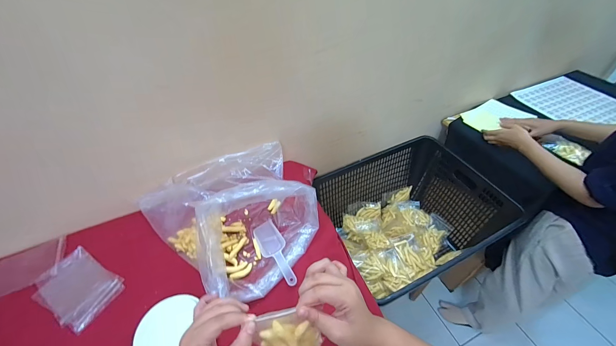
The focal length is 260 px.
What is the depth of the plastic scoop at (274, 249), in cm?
56.7
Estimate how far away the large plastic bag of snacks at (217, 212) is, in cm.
59.7
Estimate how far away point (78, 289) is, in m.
0.54
